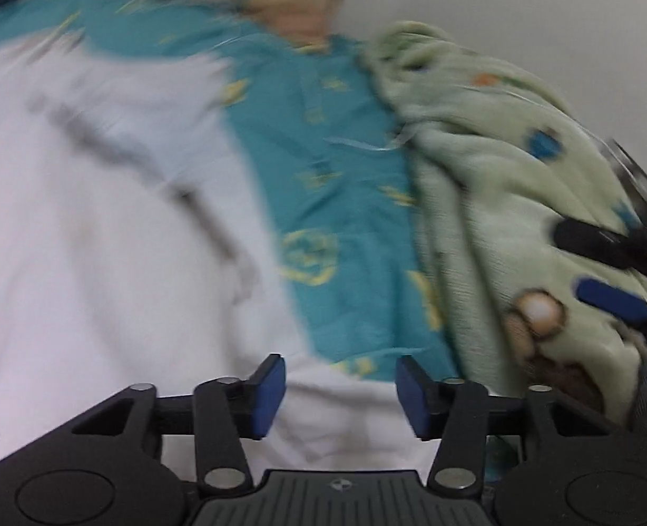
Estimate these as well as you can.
Operator: Which object has the greater depth, the spot at pixel 362,183 or the spot at pixel 199,97?
Robot: the spot at pixel 362,183
Operator: Which object has the greater depth, the spot at pixel 291,95 or the spot at pixel 464,478?
Robot: the spot at pixel 291,95
Operator: Which object has the greater depth, the spot at pixel 164,254 or the spot at pixel 478,403?
Robot: the spot at pixel 164,254
Operator: From where this photo was taken, how far away is the spot at pixel 491,174?
Robot: ~411 mm
Operator: For the log: distance between the spot at pixel 491,174 and the spot at pixel 291,95?
Robot: ~320 mm
